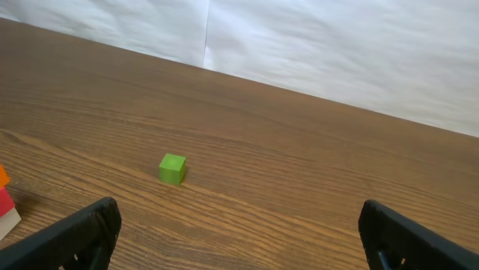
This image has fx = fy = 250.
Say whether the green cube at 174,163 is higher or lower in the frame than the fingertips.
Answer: higher
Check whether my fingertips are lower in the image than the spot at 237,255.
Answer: no
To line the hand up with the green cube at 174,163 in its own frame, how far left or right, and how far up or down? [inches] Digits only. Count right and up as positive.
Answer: [-3.4, -4.1]
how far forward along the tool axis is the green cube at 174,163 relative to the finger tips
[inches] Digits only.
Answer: 7.3
